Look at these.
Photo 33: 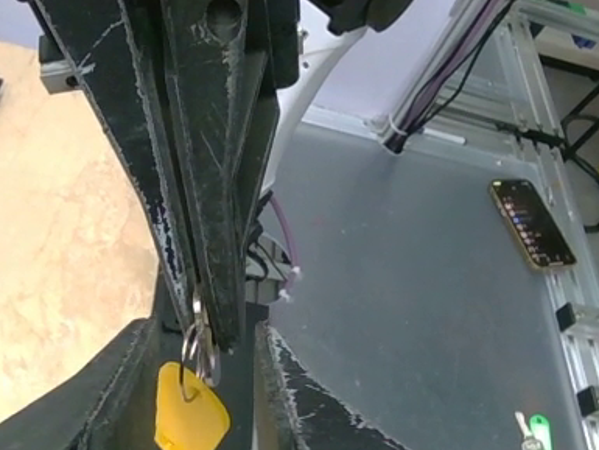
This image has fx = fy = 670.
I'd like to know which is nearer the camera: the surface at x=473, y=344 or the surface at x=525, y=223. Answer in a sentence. It looks like the surface at x=473, y=344 is nearer.
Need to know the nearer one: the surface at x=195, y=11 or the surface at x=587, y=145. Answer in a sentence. The surface at x=195, y=11 is nearer.
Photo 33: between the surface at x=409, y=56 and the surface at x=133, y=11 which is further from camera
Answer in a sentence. The surface at x=409, y=56 is further.
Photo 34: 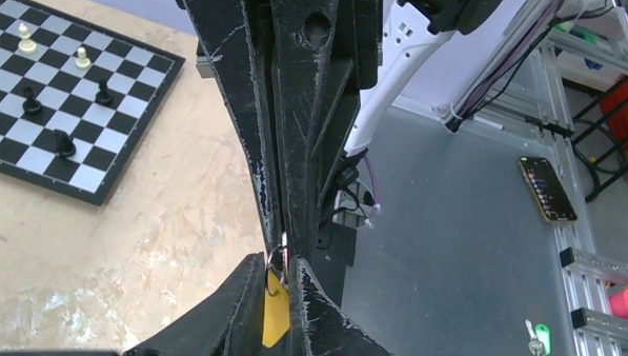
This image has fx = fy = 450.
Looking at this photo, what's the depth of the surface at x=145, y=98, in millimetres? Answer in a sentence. It's 707 millimeters away.
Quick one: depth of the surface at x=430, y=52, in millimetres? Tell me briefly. Roughly 507 millimeters.
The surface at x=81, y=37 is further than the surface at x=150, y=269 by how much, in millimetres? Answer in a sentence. I'd say 153 millimeters.
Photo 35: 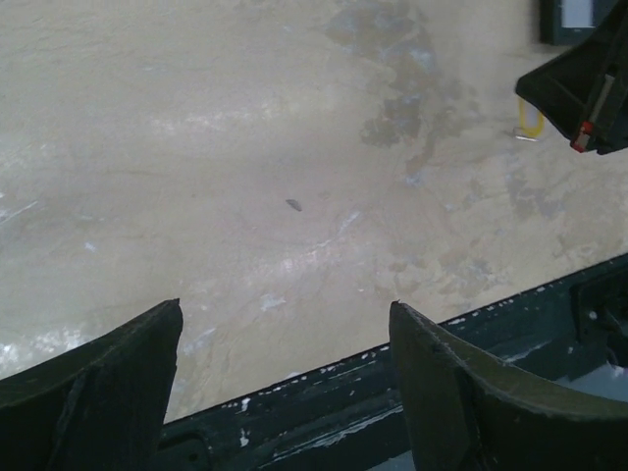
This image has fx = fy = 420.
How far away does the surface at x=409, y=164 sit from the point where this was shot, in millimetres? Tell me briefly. Estimated at 367 millimeters.
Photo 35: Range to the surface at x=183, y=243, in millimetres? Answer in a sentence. I'd say 302 millimeters.
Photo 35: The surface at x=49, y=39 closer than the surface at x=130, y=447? nope
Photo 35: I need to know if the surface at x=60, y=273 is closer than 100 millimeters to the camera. nope
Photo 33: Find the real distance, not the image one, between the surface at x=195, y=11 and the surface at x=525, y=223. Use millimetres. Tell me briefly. 877 millimeters or so.
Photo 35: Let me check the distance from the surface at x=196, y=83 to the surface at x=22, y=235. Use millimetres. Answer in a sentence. I'd say 150 millimeters.
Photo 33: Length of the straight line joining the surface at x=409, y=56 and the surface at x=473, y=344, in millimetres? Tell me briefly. Straight line: 373 millimeters.
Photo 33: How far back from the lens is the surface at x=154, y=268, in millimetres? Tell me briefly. Around 716 millimeters.
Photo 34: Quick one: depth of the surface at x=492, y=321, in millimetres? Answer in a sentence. It's 696 millimeters away.
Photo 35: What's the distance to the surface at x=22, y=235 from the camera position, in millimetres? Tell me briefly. Estimated at 262 millimeters.
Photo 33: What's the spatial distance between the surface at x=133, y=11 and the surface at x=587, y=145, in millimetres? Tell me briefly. Somewhere around 2684 millimeters.
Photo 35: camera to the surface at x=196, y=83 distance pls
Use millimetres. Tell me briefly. 291 millimeters or so.
